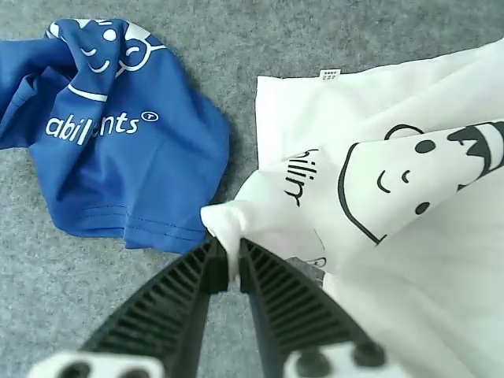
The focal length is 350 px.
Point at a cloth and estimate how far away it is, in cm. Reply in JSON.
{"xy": [128, 146], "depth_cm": 24.3}
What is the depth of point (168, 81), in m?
0.266
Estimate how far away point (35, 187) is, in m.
0.288
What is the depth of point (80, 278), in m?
0.271
